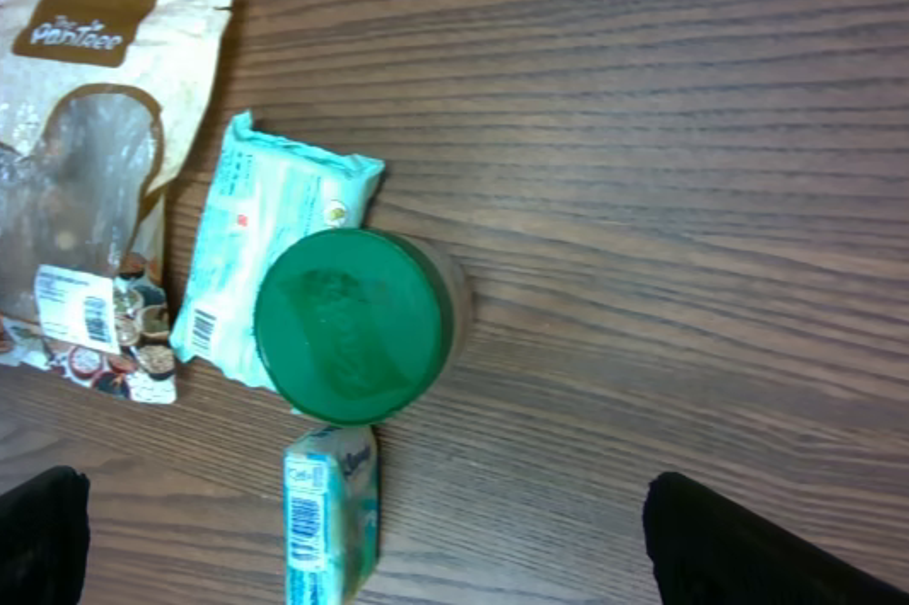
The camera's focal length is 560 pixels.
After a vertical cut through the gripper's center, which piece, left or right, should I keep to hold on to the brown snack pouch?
Left.
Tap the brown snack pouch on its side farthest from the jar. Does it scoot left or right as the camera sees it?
Right.
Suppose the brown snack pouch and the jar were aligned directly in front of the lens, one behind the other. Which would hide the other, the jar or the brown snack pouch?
The jar.
